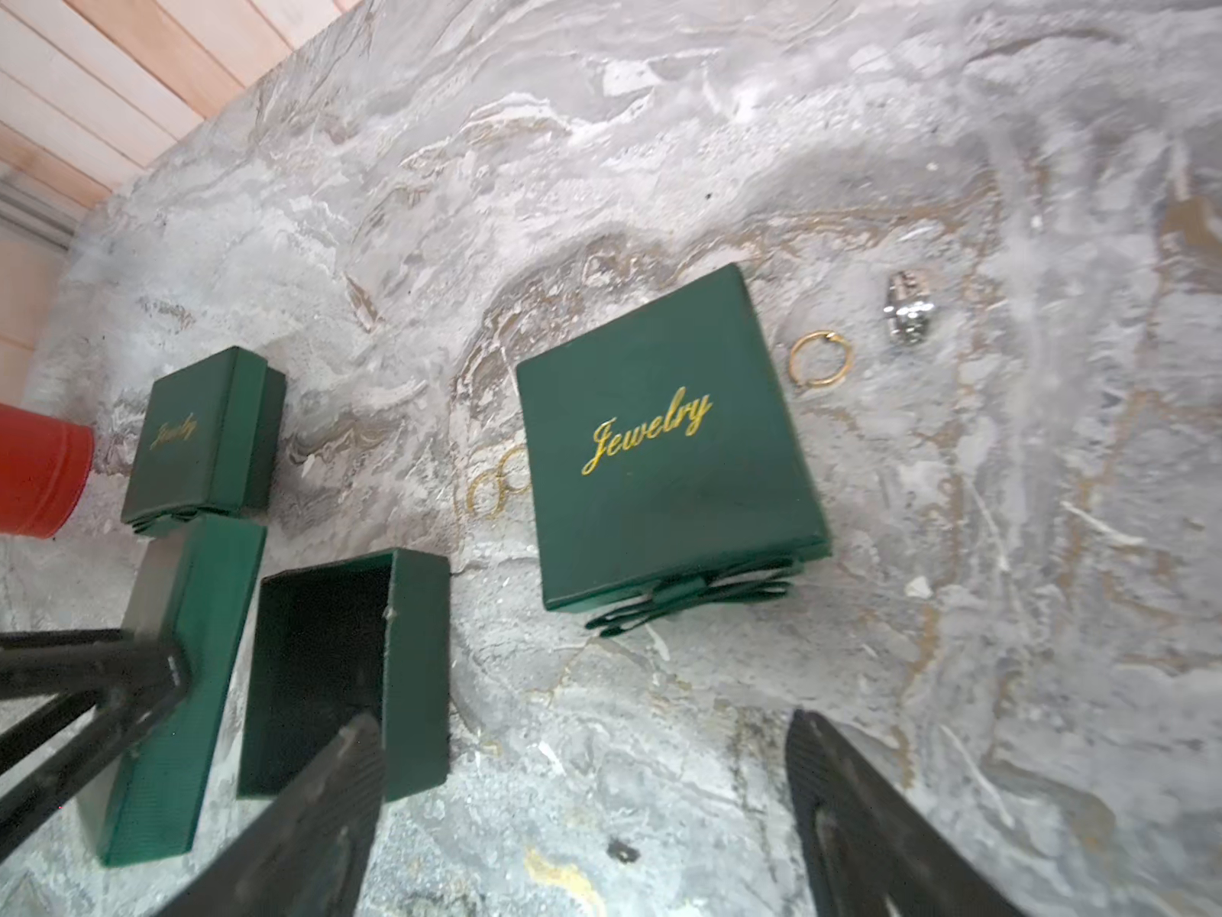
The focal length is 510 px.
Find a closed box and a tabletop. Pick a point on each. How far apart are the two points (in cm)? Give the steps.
Closed box: at (666, 444), depth ≈ 15.9 cm
Tabletop: at (1078, 555), depth ≈ 13.6 cm
Offset in the image plane ≈ 11.0 cm
Depth offset = 15.9 - 13.6 = 2.3 cm
Straight-line distance = √(offset in the image plane² + depth offset²) = √(11.0² + 2.3²) = 11.2 cm
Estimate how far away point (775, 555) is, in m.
0.14
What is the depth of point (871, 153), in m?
0.19
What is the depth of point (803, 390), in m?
0.18
